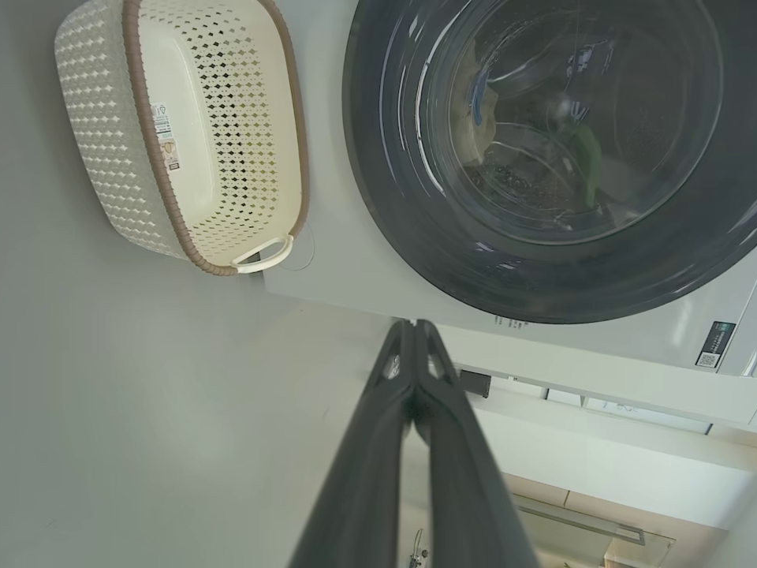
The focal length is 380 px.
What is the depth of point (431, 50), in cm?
42.1
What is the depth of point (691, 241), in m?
0.386
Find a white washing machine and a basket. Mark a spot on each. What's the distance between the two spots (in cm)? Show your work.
White washing machine: pixel (613, 182), depth ≈ 42.3 cm
Basket: pixel (176, 65), depth ≈ 45.0 cm
Gap in the image plane ≈ 52.9 cm
Depth gap = 45.0 - 42.3 = 2.7 cm
Straight-line distance = √(gap in the image plane² + depth gap²) = √(52.9² + 2.7²) = 53.0 cm
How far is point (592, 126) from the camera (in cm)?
42.3
